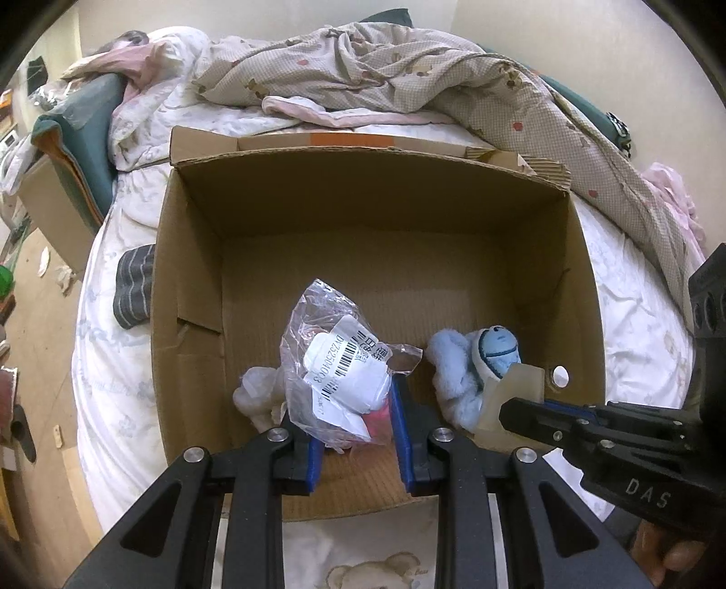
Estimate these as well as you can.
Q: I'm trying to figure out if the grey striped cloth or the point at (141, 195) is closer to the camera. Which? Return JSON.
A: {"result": "grey striped cloth"}
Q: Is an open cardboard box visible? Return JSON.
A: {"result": true}
